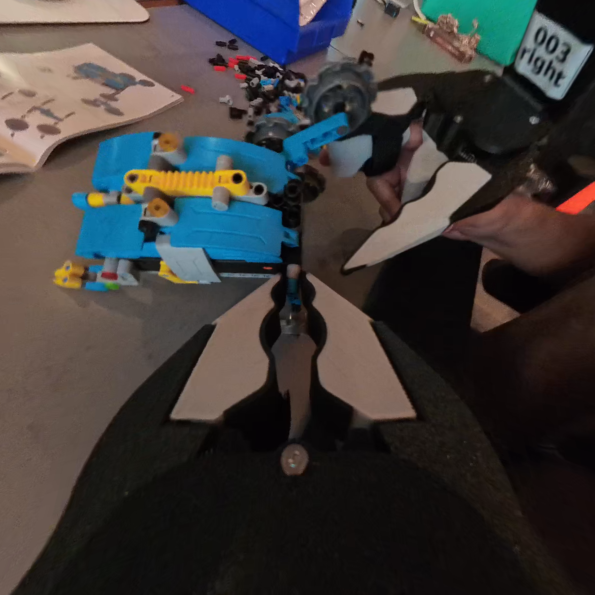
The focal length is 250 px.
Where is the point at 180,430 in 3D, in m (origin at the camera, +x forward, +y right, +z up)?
(0.060, -0.028, -0.032)

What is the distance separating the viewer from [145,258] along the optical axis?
136mm

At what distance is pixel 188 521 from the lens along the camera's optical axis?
43mm

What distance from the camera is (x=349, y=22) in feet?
2.105

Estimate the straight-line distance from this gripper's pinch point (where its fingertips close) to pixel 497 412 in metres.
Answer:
0.229

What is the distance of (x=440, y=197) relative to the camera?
0.143 meters

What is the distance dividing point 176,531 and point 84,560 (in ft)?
0.044

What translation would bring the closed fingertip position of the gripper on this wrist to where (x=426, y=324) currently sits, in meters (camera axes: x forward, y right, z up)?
(0.074, 0.117, -0.039)

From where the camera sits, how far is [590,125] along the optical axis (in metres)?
0.873

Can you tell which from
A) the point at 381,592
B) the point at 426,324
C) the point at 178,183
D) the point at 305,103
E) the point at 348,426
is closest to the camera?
the point at 381,592

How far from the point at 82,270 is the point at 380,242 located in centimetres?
18.5

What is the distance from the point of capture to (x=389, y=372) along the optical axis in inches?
2.96

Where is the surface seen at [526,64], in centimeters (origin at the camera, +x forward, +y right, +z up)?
(15.0, 13.8, 14.0)

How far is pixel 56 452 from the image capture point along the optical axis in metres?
0.136

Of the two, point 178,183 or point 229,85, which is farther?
point 229,85

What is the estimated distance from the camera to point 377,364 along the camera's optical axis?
7.8 cm

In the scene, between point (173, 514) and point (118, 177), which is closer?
point (173, 514)

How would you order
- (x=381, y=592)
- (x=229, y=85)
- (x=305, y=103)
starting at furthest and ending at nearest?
(x=229, y=85) > (x=305, y=103) > (x=381, y=592)

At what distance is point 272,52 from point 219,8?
106mm

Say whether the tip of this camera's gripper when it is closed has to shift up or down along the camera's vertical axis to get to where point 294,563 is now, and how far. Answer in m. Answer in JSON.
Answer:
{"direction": "down", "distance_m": 0.056}

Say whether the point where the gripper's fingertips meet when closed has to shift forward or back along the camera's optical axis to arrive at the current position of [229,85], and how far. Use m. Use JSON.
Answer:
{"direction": "forward", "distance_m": 0.195}

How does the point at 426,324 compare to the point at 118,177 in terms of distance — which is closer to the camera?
the point at 118,177

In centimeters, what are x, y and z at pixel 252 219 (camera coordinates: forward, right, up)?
(11.9, -2.1, 3.7)

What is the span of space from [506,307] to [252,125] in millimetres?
415

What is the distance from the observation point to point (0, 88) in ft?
0.710

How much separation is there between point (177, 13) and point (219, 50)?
0.104 m

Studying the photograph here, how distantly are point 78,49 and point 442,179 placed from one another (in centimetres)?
42.3
